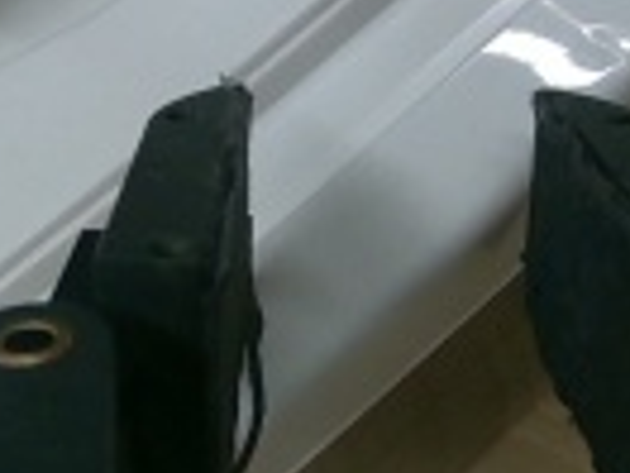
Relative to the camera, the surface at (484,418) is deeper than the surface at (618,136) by 5.7 inches.
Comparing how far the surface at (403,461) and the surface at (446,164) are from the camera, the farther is the surface at (403,461).
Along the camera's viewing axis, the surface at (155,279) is 2.9 inches out.
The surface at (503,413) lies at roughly 9.3 inches from the camera.
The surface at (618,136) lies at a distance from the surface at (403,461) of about 6.2 inches.
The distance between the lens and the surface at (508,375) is 9.4 inches.
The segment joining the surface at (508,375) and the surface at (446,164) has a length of 5.1 inches.
